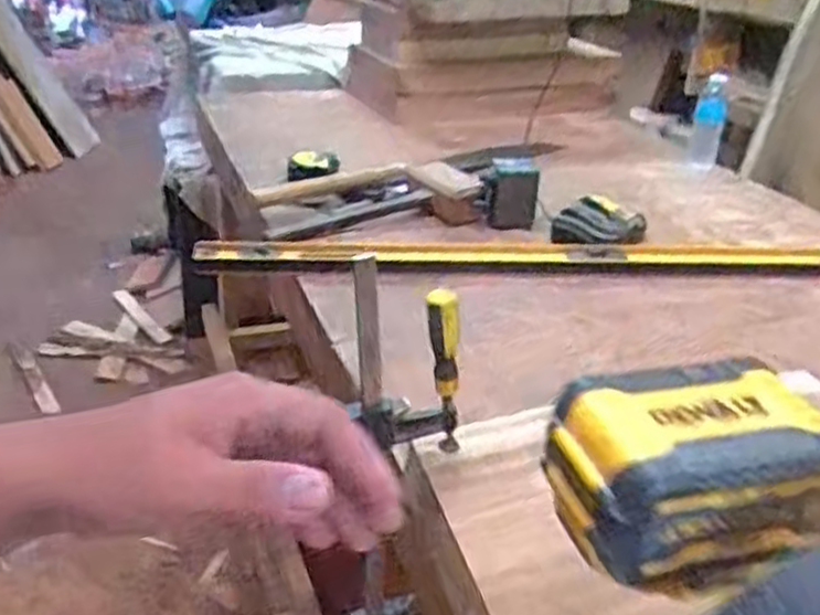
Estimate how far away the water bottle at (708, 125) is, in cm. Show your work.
Edge pixels: (721, 72), (698, 167)
Real span ≈ 19.0 cm
Span in the image = √((721 − 698)² + (167 − 72)²) = 98 px
Focal length ≈ 830 px
Depth = focal length × real span ÷ span in the image = 830 × 19.0 ÷ 98 = 160.9 cm
